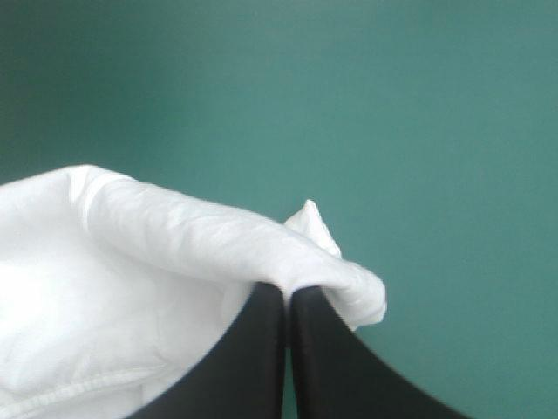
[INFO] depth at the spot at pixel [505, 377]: 9 inches
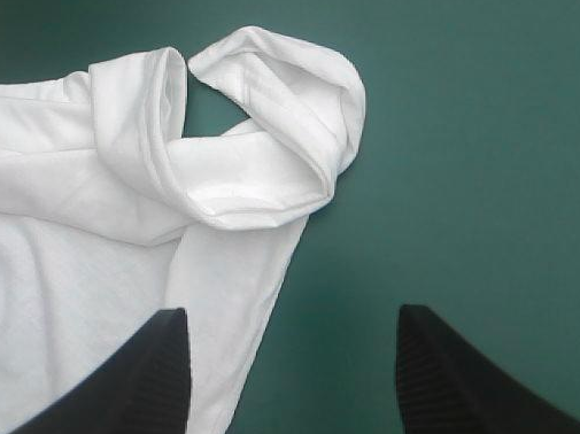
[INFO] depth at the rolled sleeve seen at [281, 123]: 13 inches
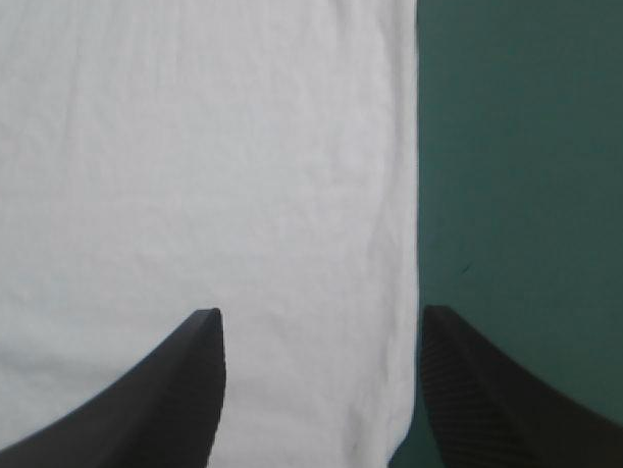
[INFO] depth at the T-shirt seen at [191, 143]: 15 inches
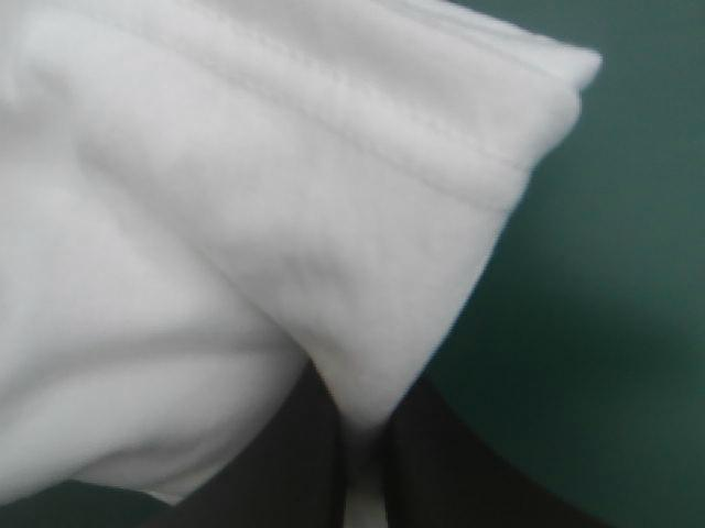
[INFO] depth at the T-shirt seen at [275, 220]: 4 inches
